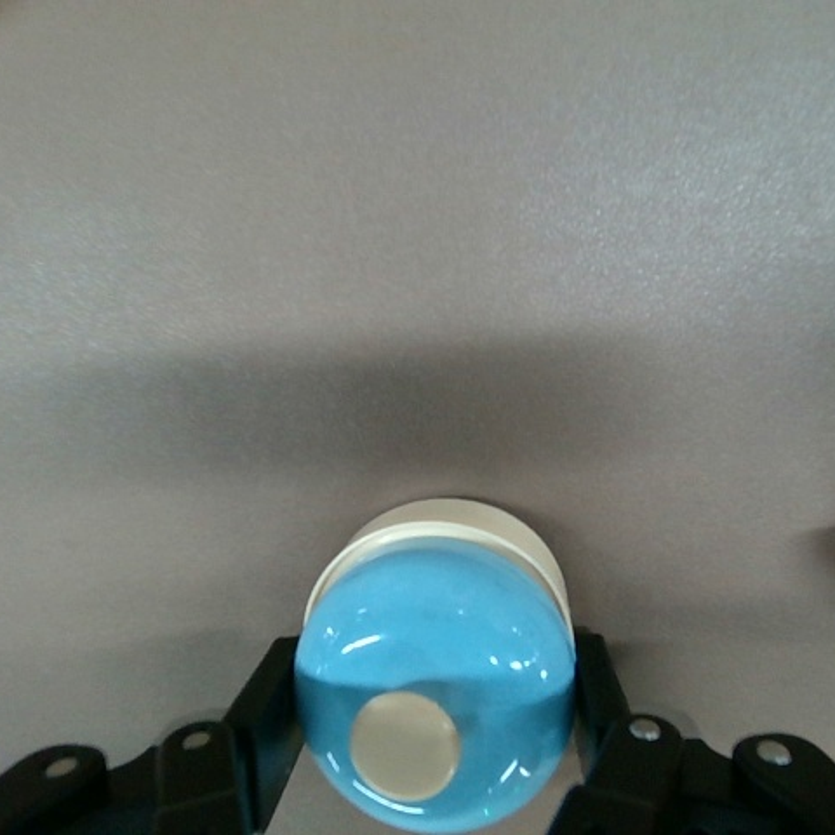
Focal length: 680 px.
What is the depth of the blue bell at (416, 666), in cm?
13.4
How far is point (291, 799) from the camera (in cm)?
17.1
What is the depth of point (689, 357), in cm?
14.3
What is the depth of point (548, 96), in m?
0.137
